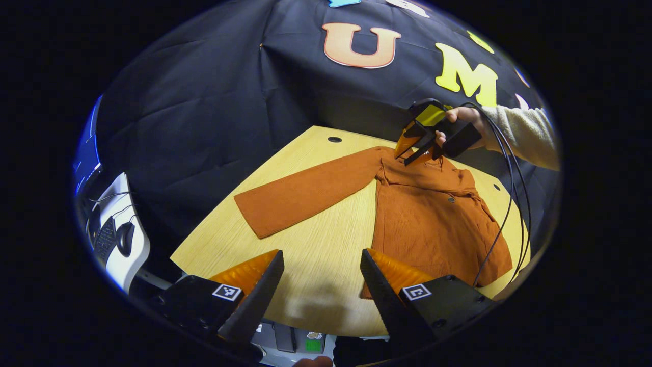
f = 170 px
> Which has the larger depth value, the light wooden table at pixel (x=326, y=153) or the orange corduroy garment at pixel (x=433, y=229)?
Ranking the light wooden table at pixel (x=326, y=153) and the orange corduroy garment at pixel (x=433, y=229) by depth, the farther comes out as the light wooden table.
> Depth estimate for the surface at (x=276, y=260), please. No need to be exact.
Along the camera's viewing axis, the surface at (x=276, y=260) is 5 inches out.
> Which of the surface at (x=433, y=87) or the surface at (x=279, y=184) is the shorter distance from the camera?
Comparing the surface at (x=433, y=87) and the surface at (x=279, y=184), the smaller distance from the camera belongs to the surface at (x=279, y=184).
